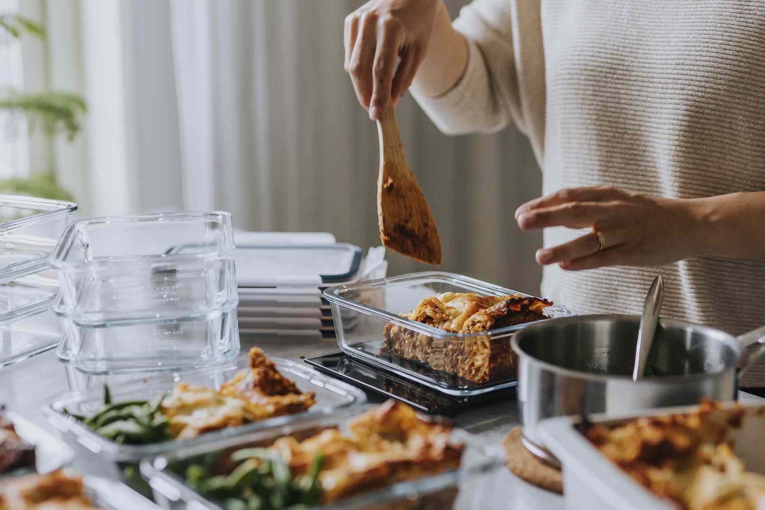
Prompt: What depth would a depth sensor at the camera report for the wooden spatula? Tell me briefly.
Response: Depth: 4.2 ft.

